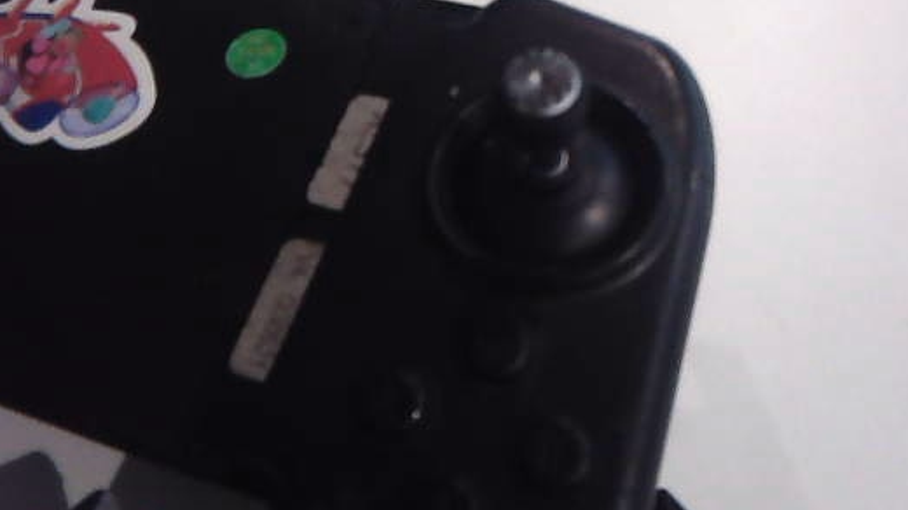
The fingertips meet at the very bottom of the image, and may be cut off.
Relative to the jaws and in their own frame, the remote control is 0 in to the left, 1 in up and 1 in forward.
